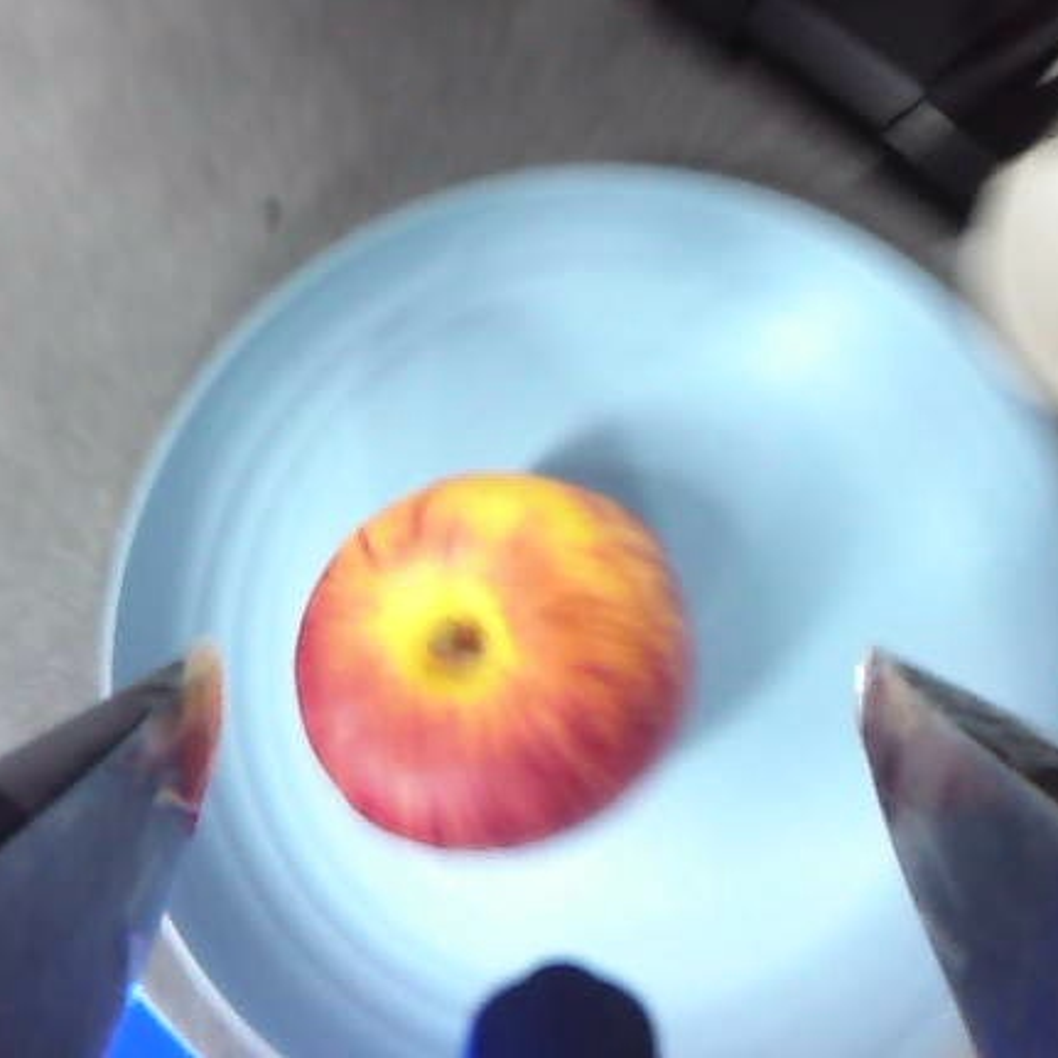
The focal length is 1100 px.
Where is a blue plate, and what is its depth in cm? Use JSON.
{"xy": [845, 445], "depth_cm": 23.4}
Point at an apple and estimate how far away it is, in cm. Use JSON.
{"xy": [489, 654], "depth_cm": 18.2}
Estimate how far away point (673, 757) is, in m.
0.24
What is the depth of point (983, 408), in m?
0.22
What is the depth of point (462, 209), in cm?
23.1
